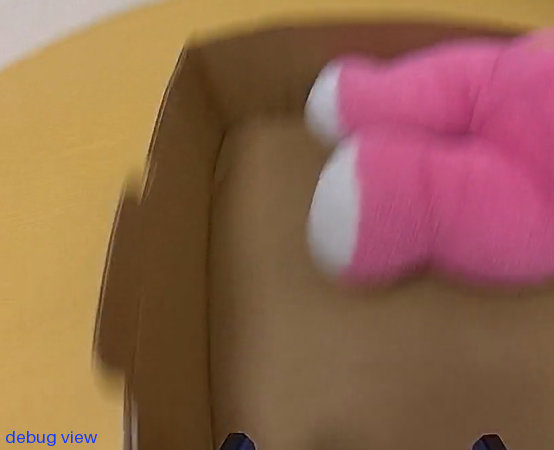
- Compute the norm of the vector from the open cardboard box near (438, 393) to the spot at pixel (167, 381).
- ~0.122 metres
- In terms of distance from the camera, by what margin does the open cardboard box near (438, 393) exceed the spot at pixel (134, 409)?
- ~0.053 metres
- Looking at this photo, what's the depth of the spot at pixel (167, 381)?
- ~0.148 metres
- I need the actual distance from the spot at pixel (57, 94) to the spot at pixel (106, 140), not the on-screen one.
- ~0.153 metres
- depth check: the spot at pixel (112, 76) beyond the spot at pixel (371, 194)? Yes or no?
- yes
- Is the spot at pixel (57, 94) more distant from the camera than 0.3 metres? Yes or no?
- yes
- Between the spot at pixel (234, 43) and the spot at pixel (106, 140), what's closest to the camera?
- the spot at pixel (234, 43)
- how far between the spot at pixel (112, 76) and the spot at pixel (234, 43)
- ~0.225 metres
